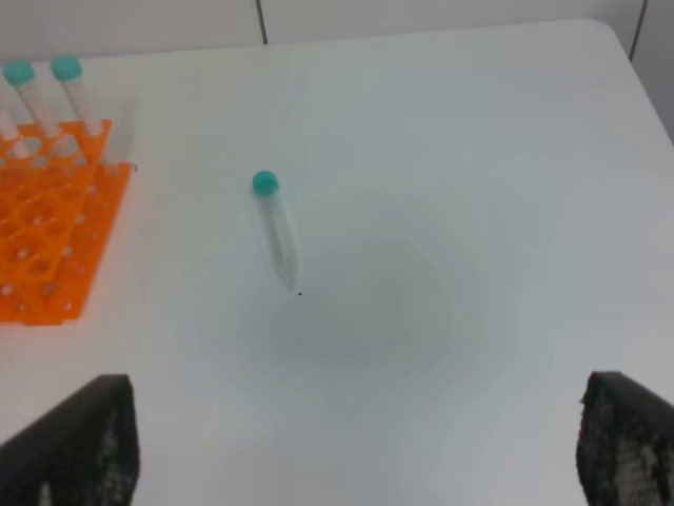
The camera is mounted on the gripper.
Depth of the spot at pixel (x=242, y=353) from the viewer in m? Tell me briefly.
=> Close to 0.434 m.
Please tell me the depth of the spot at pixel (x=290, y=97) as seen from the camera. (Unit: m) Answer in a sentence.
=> I'd say 0.619 m.
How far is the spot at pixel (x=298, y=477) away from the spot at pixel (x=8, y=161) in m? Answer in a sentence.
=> I'd say 0.331 m.
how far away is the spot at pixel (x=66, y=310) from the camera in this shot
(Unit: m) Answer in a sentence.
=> The spot at pixel (x=66, y=310) sits about 0.458 m away.
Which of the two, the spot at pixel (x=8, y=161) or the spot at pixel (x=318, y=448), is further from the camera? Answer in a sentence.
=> The spot at pixel (x=8, y=161) is further away.
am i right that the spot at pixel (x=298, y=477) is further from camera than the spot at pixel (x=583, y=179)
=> No
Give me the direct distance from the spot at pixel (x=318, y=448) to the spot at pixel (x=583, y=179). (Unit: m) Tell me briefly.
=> Straight line: 0.307 m.
